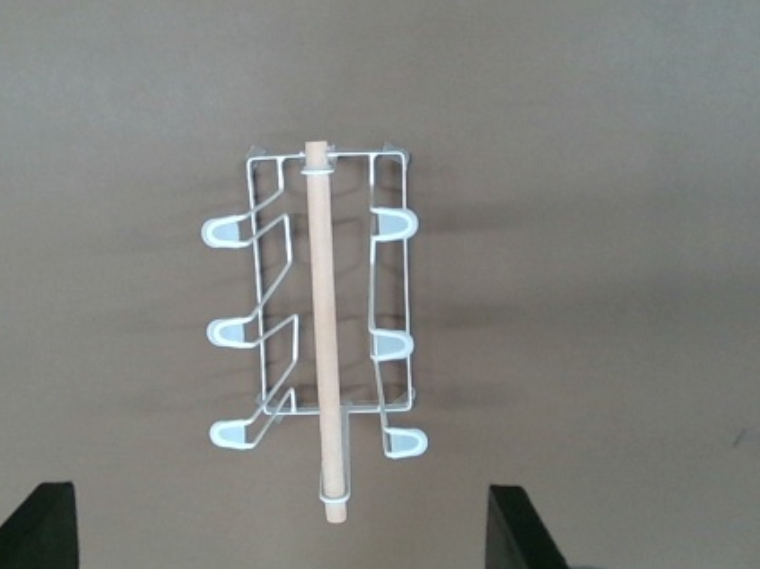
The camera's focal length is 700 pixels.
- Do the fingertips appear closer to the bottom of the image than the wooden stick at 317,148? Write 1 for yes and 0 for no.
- 1.
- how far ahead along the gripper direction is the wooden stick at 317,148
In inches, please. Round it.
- Roughly 10 in.
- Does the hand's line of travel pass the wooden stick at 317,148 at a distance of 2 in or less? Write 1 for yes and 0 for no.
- 0
